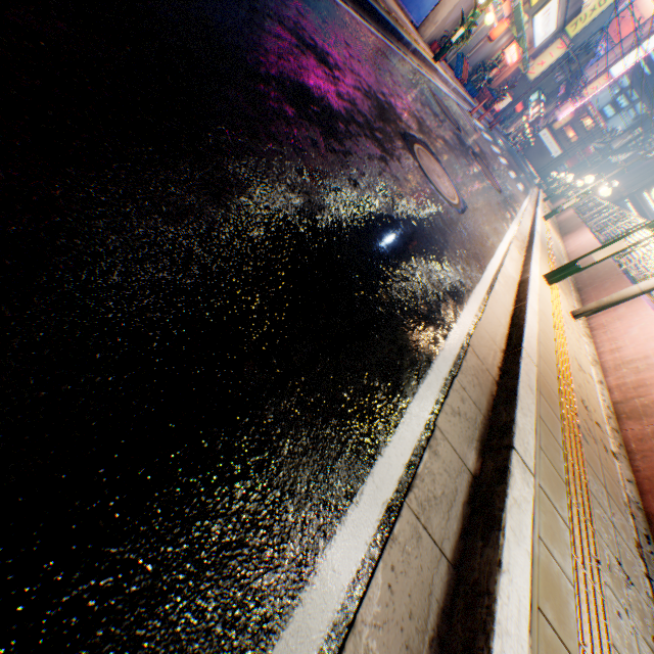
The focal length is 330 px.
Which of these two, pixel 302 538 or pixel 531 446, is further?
pixel 531 446

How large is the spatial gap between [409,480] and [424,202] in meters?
3.15

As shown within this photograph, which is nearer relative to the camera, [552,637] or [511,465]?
[552,637]

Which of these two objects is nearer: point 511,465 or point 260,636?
point 260,636

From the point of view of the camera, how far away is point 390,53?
282 inches

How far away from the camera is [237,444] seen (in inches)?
41.4

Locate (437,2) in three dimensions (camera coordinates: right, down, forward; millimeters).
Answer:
(4018, -11759, 11852)

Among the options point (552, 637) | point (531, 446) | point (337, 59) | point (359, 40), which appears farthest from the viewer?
point (359, 40)

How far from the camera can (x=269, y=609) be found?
90cm

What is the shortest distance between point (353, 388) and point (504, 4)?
70.2 feet

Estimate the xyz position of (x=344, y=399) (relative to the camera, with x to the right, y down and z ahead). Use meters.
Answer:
(0.08, 0.32, 1.47)

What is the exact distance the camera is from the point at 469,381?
238cm

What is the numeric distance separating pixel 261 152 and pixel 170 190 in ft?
2.57

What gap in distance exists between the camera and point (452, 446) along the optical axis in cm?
185

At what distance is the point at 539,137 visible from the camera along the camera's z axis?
68438 millimetres

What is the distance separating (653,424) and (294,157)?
16.1 ft

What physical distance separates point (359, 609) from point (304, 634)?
218 millimetres

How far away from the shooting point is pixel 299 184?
6.70ft

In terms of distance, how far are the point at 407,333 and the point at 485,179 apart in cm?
833

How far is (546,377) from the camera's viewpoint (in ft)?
10.0

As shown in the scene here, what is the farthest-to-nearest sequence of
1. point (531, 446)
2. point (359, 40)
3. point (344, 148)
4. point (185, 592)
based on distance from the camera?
point (359, 40)
point (344, 148)
point (531, 446)
point (185, 592)

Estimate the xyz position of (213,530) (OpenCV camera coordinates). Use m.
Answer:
(-0.31, 0.56, 0.90)

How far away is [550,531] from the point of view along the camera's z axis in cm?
175
